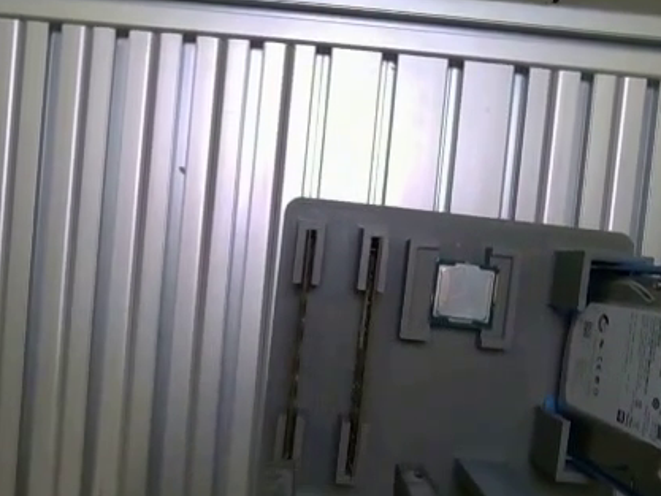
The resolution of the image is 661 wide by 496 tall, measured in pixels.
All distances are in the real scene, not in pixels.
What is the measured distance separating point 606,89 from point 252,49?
8.28 inches

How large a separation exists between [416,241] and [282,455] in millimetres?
146

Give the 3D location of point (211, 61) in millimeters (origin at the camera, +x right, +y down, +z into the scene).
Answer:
(-70, -110, 373)

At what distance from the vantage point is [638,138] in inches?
15.08

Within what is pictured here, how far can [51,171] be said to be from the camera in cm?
36.6

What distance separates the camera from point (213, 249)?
1.214 ft

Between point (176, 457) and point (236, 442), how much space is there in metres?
0.037

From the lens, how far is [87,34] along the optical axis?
14.66 inches

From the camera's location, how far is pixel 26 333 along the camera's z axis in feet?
1.187

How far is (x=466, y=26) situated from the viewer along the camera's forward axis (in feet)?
1.248

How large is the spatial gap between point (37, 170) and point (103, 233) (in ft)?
0.176

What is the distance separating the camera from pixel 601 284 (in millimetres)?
336

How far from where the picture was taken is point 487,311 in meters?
0.360

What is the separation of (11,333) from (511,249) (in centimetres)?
29.7

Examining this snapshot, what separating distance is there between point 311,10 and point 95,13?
0.417ft

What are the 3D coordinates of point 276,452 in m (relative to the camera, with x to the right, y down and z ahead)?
(-0.031, 0.119, 0.356)

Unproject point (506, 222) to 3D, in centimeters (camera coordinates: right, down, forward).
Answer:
(10.2, -1.4, 37.3)

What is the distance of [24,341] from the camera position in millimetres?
361
